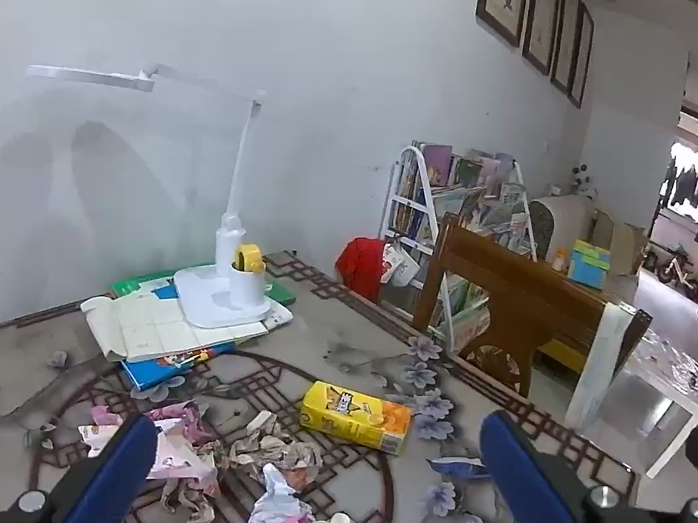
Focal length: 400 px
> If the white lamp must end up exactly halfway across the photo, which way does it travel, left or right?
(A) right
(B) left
(A) right
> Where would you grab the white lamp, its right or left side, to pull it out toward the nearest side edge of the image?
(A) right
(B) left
(B) left
